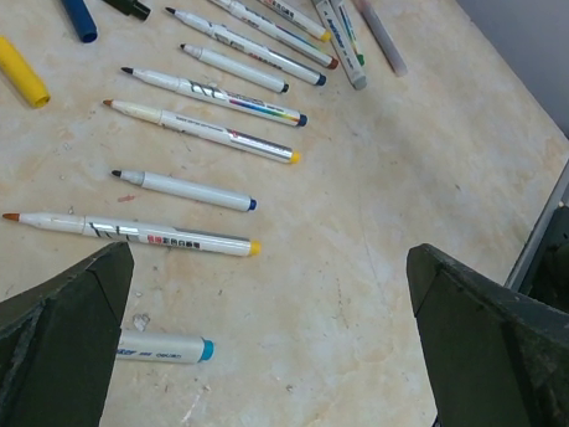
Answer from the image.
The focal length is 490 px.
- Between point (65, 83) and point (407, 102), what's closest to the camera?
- Should be point (65, 83).
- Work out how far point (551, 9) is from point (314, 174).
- Roughly 48.8 cm.
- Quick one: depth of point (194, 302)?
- Roughly 26.0 cm from the viewpoint.
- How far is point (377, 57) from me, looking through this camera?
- Maybe 46.6 cm.
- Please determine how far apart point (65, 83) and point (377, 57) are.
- Somewhere around 30.2 cm.
